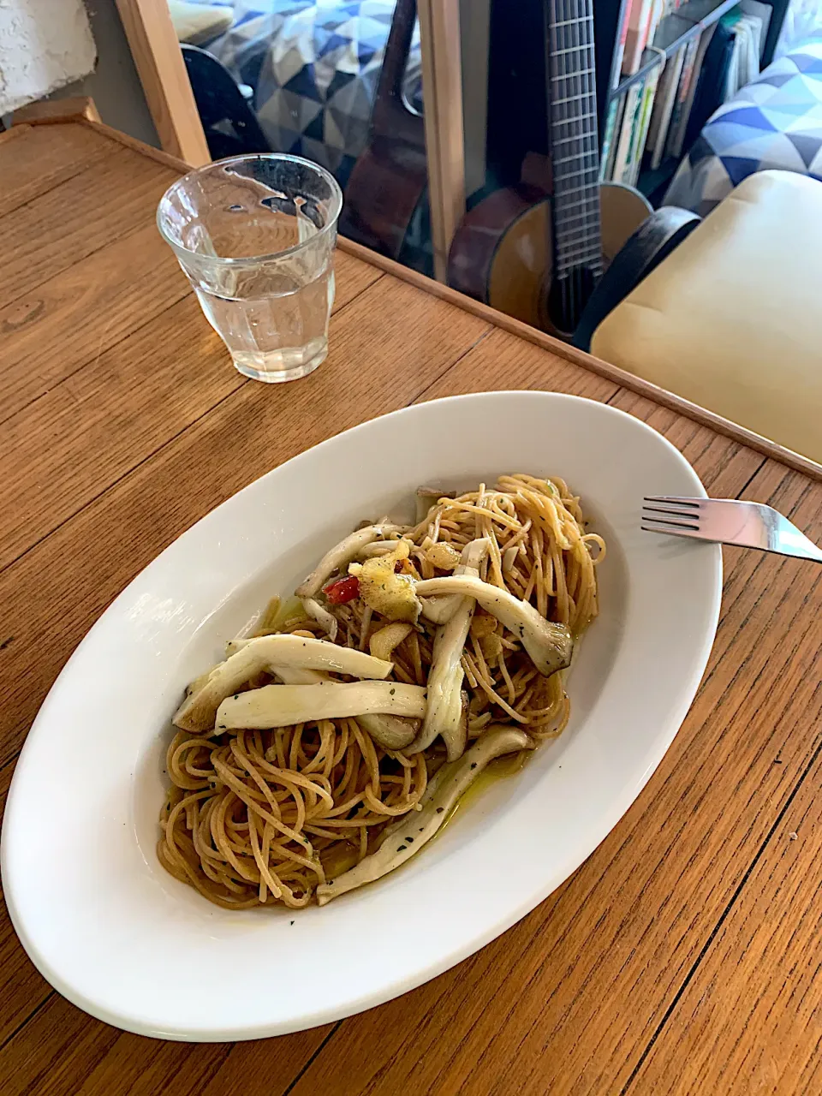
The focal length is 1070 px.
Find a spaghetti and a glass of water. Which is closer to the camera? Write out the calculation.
Spaghetti: pixel (339, 764), depth ≈ 37.9 cm
Glass of water: pixel (260, 257), depth ≈ 42.7 cm
Depths: 37.9 < 42.7
Answer: spaghetti
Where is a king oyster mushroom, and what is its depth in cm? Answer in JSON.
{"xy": [452, 668], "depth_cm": 36.8}
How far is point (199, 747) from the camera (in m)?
0.37
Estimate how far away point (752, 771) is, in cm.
36.4
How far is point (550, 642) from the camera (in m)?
0.37
